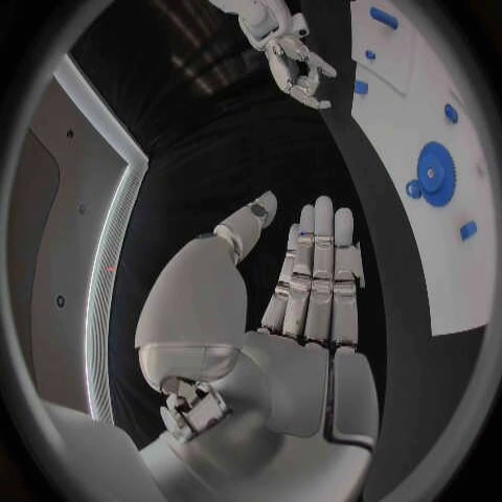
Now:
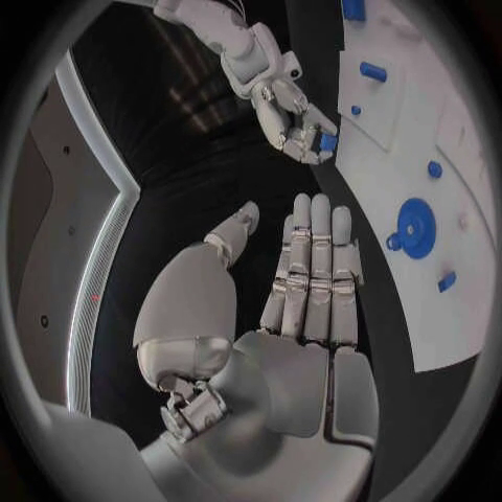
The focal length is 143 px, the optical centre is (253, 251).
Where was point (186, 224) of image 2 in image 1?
[196, 187]
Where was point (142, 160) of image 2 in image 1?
[148, 131]
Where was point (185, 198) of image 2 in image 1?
[194, 161]
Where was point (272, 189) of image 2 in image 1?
[284, 147]
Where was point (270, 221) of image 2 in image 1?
[282, 178]
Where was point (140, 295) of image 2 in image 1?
[153, 261]
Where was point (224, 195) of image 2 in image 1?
[234, 154]
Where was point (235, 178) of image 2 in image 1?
[245, 137]
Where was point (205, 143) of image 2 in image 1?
[212, 106]
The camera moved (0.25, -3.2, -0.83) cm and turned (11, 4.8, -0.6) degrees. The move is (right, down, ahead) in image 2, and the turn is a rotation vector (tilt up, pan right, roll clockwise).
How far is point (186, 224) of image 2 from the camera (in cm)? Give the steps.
Same point in image 1: (196, 187)
Lens distortion: too large to triangulate
Estimated depth ≈ 89.4 cm
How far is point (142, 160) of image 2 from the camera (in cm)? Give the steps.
Same point in image 1: (148, 131)
Lens distortion: too large to triangulate
Estimated depth ≈ 113.6 cm
